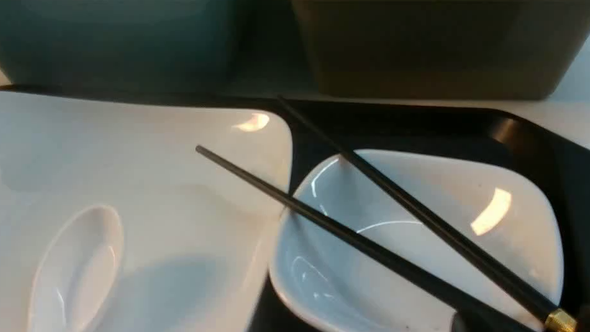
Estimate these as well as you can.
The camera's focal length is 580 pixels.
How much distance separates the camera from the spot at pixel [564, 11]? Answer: 33.7 cm
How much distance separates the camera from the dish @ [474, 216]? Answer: 29.1 cm
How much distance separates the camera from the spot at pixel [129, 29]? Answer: 37.6 cm
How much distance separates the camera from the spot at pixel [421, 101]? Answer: 40.4 cm
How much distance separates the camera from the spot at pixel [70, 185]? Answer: 34.7 cm
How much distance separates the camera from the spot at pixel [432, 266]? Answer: 28.1 cm
